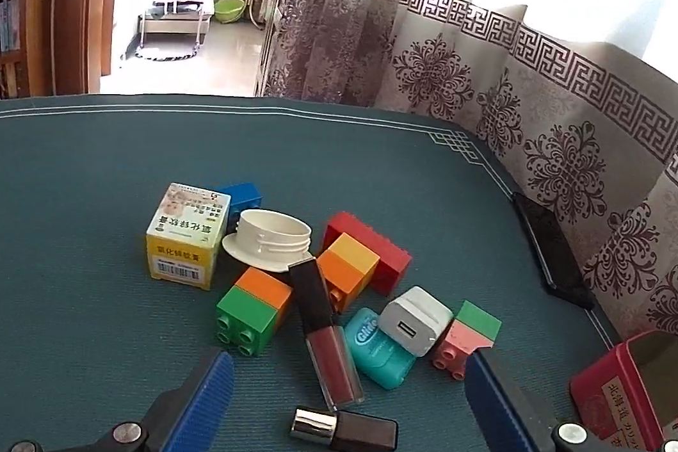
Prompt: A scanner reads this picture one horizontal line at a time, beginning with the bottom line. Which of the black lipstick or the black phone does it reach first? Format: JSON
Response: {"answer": "the black lipstick"}

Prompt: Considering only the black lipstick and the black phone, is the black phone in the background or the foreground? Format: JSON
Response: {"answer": "the background"}

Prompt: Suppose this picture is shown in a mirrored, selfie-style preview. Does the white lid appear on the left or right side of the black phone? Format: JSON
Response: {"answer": "right"}

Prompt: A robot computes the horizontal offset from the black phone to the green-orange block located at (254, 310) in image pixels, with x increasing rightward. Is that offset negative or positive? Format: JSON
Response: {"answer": "negative"}

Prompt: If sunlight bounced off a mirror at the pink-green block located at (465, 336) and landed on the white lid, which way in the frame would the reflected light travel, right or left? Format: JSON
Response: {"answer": "left"}

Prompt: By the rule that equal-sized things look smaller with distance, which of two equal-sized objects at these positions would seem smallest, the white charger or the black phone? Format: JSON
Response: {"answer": "the black phone"}

